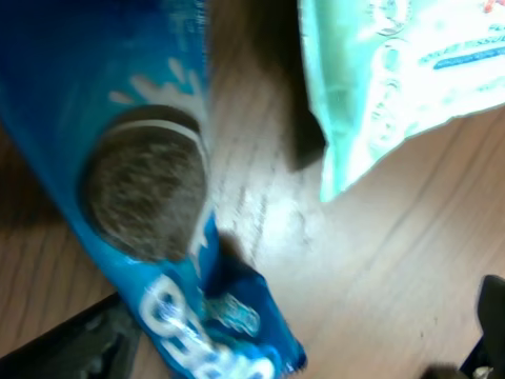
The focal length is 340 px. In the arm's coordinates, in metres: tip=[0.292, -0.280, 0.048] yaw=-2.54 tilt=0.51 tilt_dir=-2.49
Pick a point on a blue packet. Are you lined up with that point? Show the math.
Blue packet: pixel (77, 61)
Spot straight below the gripper: (232, 223)
Error right in the image: about -0.040 m
Error up in the image: about 0.065 m
Image right, in the arm's axes = (cos(yaw), sin(yaw)) = (cos(-2.54), sin(-2.54)) = (-0.824, -0.566)
Image up, in the arm's axes = (-sin(yaw), cos(yaw)) = (0.566, -0.824)
Move = error right * image right + error up * image up = -0.040 * (-0.824, -0.566) + 0.065 * (0.566, -0.824) = (0.070, -0.031) m
Target = tip + move = (0.292, -0.280) + (0.070, -0.031) = (0.362, -0.311) m
Distance to move = sqrt(0.070^2 + (-0.031)^2) = 0.077 m
Lined up (within 0.02 m)? 0.077 >= 0.02, so no
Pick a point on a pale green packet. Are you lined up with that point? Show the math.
Pale green packet: pixel (416, 62)
Spot straight below the gripper: (232, 223)
Error right in the image: about 0.059 m
Error up in the image: about 0.063 m
Image right, in the arm's axes = (cos(yaw), sin(yaw)) = (cos(-2.54), sin(-2.54)) = (-0.824, -0.566)
Image up, in the arm's axes = (-sin(yaw), cos(yaw)) = (0.566, -0.824)
Move = error right * image right + error up * image up = 0.059 * (-0.824, -0.566) + 0.063 * (0.566, -0.824) = (-0.013, -0.085) m
Target = tip + move = (0.292, -0.280) + (-0.013, -0.085) = (0.279, -0.365) m
Distance to move = sqrt((-0.013)^2 + (-0.085)^2) = 0.086 m
Lined up (within 0.02 m)? 0.086 >= 0.02, so no
